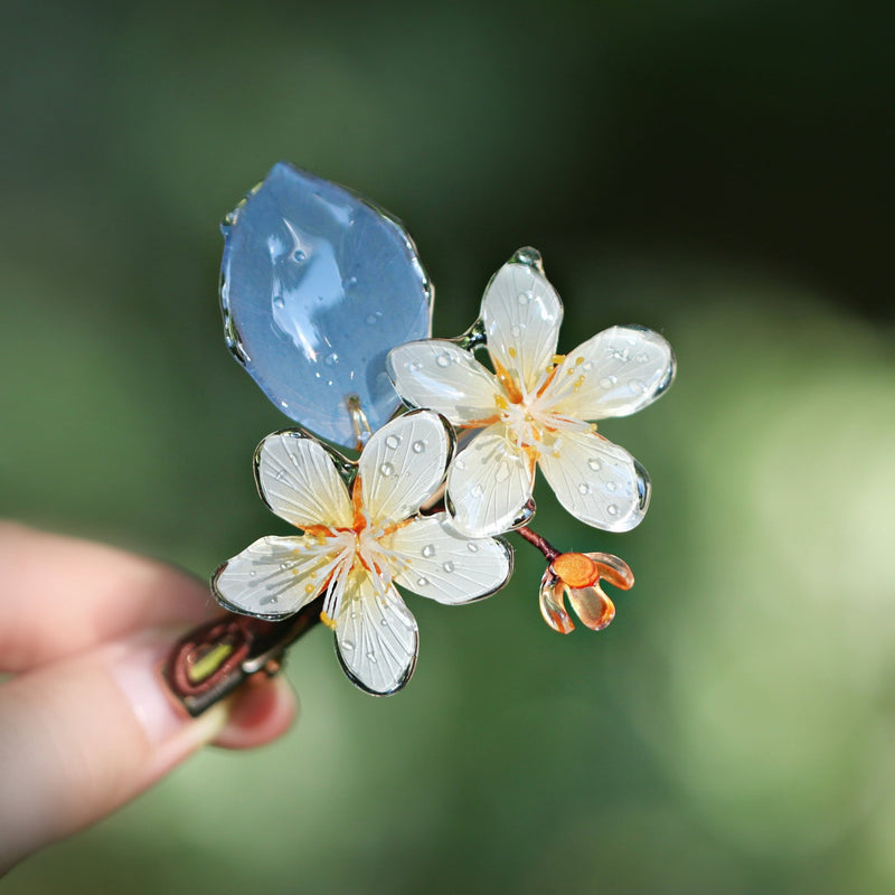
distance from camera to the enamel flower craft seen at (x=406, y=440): 15.7 cm.
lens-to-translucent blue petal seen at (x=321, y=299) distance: 16.5 cm.
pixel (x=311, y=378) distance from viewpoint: 16.6 cm.
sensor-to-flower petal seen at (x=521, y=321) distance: 16.3 cm.
